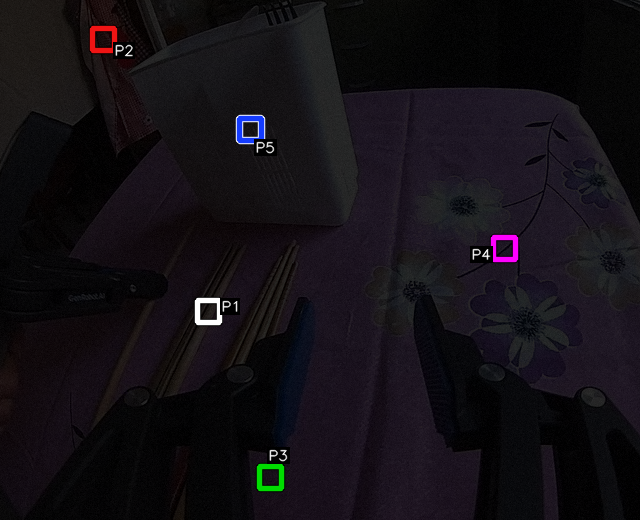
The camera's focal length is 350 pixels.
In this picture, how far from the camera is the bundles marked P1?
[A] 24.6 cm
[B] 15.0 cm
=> A
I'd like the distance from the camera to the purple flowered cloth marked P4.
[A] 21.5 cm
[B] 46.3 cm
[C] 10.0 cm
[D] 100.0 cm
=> A
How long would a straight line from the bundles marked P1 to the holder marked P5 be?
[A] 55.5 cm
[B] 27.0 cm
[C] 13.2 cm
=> C
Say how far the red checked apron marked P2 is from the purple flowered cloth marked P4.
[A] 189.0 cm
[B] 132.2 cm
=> B
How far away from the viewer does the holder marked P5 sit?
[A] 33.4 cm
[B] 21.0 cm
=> B
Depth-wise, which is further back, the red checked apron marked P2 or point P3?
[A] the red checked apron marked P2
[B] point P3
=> A
